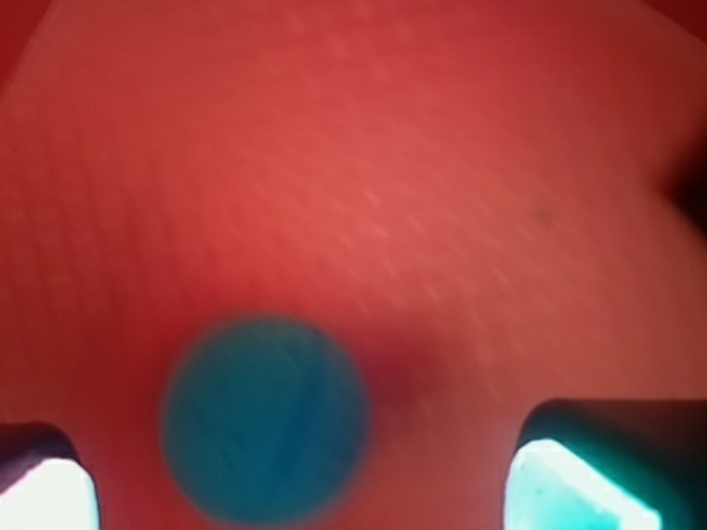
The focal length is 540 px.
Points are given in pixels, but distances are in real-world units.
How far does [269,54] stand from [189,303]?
0.066m

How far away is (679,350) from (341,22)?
11.9 centimetres

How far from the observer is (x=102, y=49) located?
0.131m

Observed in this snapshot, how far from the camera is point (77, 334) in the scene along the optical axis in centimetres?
12.9

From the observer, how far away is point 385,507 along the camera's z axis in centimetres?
13.5

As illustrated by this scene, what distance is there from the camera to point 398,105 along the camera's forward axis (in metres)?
0.137

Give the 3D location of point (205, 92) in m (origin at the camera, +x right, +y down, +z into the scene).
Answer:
(-0.037, -0.044, 0.133)

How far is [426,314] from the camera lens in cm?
13.7

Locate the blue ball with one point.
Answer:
(265, 424)

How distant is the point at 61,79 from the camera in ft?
0.425

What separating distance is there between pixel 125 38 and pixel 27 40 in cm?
2.6

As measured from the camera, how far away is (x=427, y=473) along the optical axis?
0.446ft

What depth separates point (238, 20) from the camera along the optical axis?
5.27 inches

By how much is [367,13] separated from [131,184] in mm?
74

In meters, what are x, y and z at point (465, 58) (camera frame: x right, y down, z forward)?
(0.028, -0.052, 0.139)
